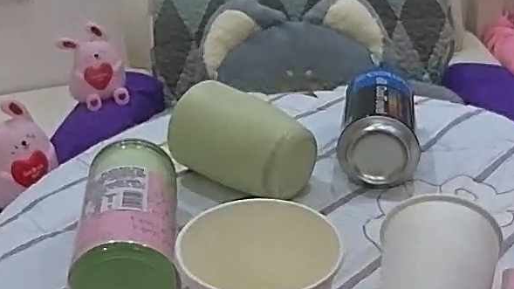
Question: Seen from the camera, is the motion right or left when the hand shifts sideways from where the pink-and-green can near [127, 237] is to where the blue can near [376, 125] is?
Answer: right

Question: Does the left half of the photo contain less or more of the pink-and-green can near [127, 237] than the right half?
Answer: more

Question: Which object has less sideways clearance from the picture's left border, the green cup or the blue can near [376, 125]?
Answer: the green cup

